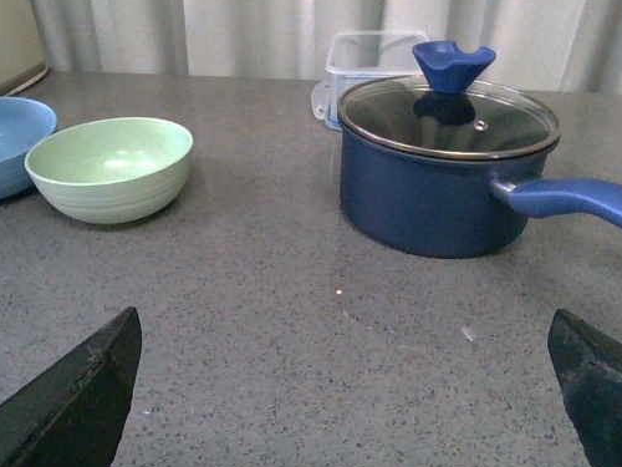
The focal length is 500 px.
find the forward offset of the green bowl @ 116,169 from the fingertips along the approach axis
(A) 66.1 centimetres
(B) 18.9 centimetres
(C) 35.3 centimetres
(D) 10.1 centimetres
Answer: C
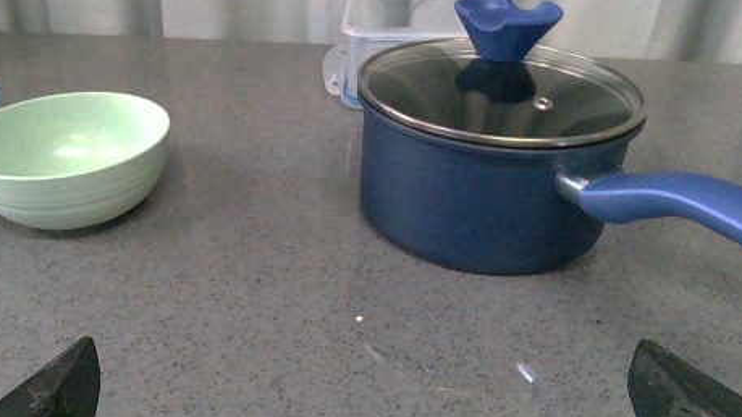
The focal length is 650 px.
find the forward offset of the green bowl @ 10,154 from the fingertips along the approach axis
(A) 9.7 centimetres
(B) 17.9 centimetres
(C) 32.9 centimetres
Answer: C
